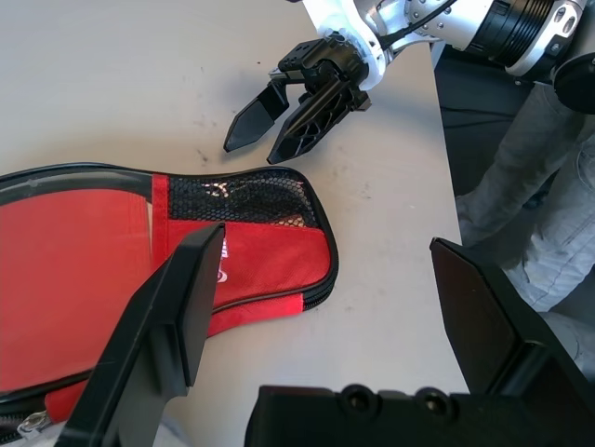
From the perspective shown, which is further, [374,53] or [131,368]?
[374,53]

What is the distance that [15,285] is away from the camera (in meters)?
0.233

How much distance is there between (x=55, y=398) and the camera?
0.657 ft

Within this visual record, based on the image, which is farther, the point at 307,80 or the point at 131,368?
the point at 307,80

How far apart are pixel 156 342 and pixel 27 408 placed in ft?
0.603

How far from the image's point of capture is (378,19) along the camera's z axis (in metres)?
0.288

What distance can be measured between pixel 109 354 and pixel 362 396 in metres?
0.048

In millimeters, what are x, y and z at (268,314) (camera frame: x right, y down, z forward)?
(-19, 59, 246)

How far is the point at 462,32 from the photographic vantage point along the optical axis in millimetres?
280

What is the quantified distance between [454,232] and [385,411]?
0.302 metres

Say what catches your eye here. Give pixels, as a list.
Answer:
- case (93, 251)

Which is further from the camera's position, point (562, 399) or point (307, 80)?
point (307, 80)

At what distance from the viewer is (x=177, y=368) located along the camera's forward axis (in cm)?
8.5

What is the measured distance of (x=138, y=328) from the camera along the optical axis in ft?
0.249

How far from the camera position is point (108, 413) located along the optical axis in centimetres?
6.0

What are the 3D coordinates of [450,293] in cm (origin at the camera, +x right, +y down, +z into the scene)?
(4.7, 2.1, 11.1)

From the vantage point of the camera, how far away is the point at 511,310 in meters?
0.085

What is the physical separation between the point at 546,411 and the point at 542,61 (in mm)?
294
